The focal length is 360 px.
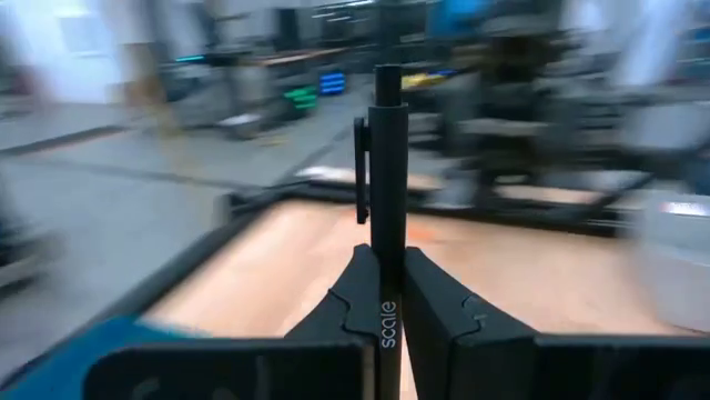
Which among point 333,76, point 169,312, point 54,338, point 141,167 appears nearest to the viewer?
point 169,312

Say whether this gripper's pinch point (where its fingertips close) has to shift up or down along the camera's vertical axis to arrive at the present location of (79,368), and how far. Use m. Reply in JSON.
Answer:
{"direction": "down", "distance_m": 0.114}

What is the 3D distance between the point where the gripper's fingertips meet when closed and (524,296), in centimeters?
37.9

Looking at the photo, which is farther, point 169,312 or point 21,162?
point 21,162

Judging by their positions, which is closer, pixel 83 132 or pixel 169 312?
pixel 169 312

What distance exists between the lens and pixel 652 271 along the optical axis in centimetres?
40.4

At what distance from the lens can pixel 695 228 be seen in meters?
0.48

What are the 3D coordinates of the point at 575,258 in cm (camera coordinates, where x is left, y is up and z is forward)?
(-29.9, -7.6, 49.0)

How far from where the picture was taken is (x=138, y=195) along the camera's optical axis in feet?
9.44

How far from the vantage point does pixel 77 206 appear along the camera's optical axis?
2704 mm

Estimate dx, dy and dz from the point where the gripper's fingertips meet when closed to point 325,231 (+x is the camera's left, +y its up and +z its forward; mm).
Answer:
(61, -26, 462)

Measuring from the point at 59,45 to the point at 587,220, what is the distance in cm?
646.6

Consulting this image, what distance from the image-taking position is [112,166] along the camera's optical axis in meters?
3.48

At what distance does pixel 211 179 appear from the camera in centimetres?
314.1

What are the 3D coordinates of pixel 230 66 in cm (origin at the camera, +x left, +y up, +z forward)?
(161.4, 173.0, 451.6)

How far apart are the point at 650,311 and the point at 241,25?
16.541 ft

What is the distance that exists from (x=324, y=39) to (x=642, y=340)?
5.61m

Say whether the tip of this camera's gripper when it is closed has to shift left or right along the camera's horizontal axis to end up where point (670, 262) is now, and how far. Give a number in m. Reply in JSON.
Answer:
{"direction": "right", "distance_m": 0.311}

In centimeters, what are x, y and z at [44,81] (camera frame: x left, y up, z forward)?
(432.2, 167.5, 490.5)

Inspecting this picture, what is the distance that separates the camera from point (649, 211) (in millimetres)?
486

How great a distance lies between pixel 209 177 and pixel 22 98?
3.92 m

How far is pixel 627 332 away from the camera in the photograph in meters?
0.37

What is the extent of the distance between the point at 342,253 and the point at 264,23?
491.8 centimetres

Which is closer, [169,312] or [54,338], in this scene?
[169,312]

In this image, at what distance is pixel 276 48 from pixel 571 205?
492.9cm

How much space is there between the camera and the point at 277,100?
4.83 meters

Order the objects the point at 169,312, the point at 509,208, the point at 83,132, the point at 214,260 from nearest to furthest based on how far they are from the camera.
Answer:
the point at 169,312
the point at 214,260
the point at 509,208
the point at 83,132
